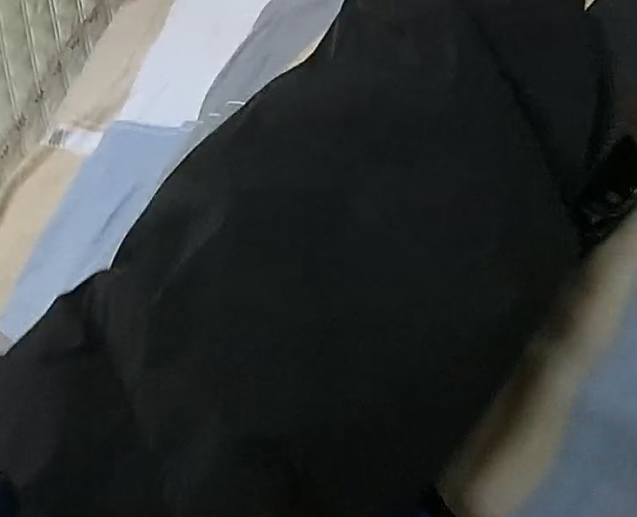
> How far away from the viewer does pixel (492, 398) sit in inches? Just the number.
4.1
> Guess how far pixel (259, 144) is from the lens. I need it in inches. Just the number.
5.6
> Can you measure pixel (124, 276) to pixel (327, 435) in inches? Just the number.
3.2
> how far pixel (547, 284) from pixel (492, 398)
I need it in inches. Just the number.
1.0
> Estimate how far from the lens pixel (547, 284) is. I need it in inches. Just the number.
4.2
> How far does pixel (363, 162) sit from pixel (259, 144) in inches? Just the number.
1.3
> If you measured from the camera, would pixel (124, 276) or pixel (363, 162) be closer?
pixel (363, 162)
